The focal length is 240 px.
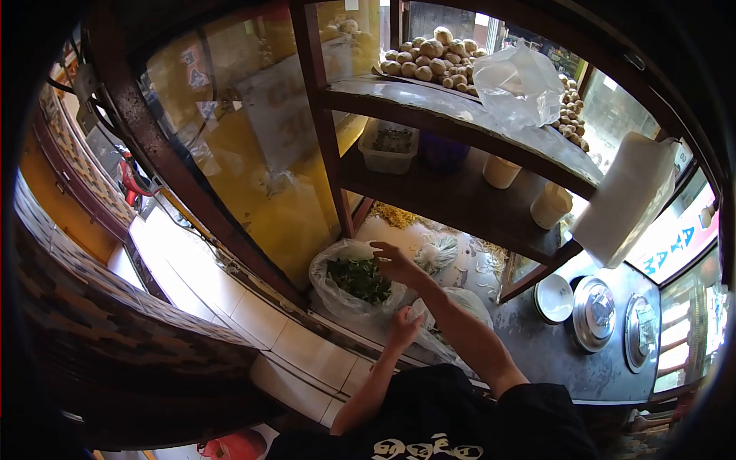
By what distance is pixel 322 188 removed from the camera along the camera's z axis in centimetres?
58.9

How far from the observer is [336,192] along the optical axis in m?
0.549

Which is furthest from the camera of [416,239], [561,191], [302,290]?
[416,239]

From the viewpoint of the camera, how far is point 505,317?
61.2 centimetres

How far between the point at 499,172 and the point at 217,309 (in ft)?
5.703

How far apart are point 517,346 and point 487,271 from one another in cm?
26.5

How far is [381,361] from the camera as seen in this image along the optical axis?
42.0cm

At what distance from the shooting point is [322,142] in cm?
42.4

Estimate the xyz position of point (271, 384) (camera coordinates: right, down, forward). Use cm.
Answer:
(-58.2, 84.0, 101.7)

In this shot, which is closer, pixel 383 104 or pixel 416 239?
pixel 383 104

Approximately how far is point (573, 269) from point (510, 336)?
42.0 centimetres

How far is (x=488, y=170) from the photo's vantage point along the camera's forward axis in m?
0.457

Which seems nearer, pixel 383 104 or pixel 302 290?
pixel 383 104

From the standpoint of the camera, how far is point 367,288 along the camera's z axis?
591 millimetres

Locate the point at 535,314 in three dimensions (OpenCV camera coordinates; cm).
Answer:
(51.6, 26.7, 60.5)

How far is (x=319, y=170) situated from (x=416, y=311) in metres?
0.383

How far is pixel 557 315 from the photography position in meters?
0.522

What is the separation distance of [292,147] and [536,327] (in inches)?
32.83

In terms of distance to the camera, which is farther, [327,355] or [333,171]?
[327,355]

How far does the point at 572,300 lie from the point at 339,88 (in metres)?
0.849

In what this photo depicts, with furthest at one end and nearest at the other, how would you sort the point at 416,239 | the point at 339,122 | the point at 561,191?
the point at 416,239, the point at 339,122, the point at 561,191

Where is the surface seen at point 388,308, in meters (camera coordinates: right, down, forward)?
(0.028, 0.182, 0.551)

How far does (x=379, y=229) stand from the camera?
78.4cm
